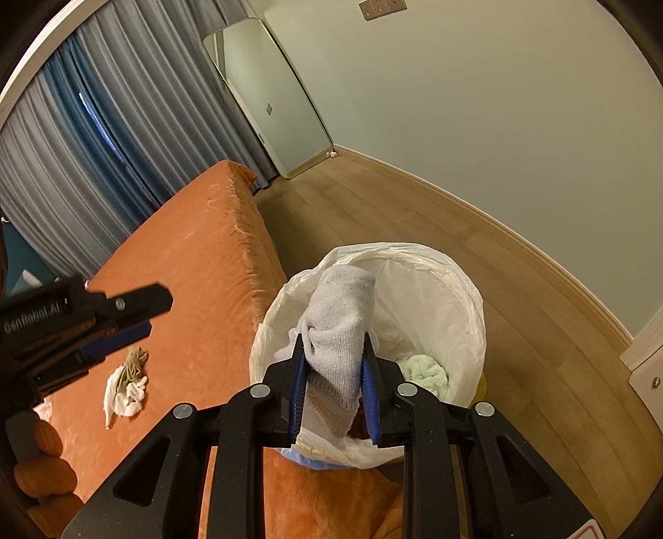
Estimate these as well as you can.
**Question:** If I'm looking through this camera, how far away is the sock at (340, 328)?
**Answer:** Approximately 10.7 cm.

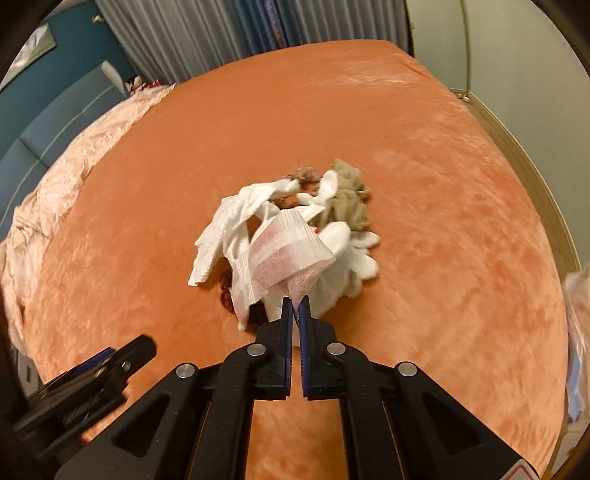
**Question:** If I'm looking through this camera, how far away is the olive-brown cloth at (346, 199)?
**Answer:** Approximately 21.1 cm.

